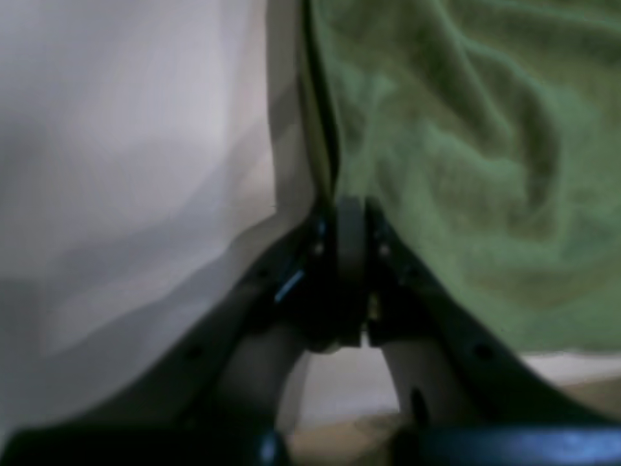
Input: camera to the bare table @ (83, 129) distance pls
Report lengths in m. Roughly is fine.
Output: 0.09 m
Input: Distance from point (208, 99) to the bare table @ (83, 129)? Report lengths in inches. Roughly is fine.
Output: 1 in
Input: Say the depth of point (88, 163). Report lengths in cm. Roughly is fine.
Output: 9 cm
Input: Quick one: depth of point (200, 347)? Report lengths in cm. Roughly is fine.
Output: 6 cm
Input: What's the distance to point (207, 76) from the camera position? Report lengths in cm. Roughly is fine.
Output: 9 cm
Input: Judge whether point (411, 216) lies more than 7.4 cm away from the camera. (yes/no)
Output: Yes
